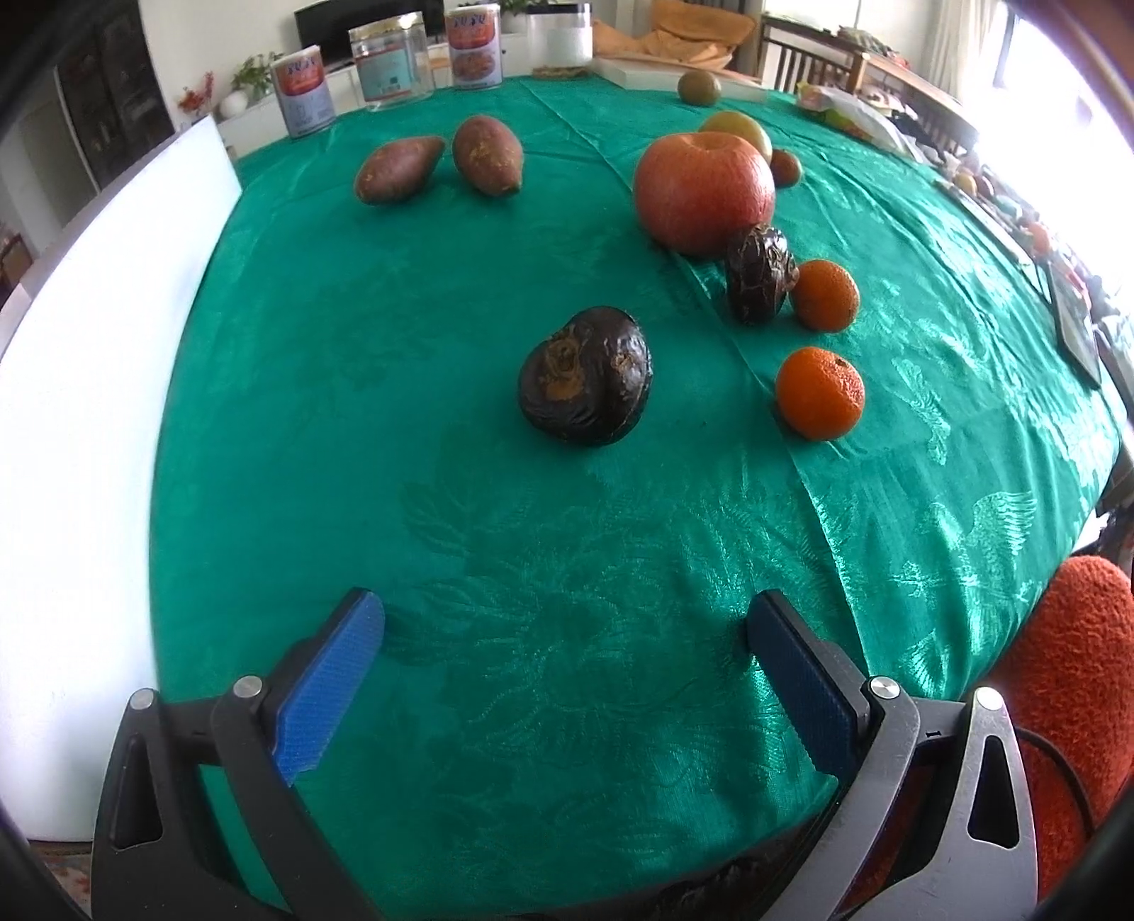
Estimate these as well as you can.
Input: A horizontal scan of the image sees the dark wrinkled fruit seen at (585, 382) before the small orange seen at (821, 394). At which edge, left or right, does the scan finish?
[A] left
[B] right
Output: [B]
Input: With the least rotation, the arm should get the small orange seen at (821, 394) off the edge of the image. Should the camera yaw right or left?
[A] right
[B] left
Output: [B]
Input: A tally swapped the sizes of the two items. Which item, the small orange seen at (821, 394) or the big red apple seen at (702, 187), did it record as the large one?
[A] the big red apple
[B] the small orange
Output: [B]
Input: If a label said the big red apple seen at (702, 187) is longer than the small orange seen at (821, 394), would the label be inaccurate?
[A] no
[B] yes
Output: [A]
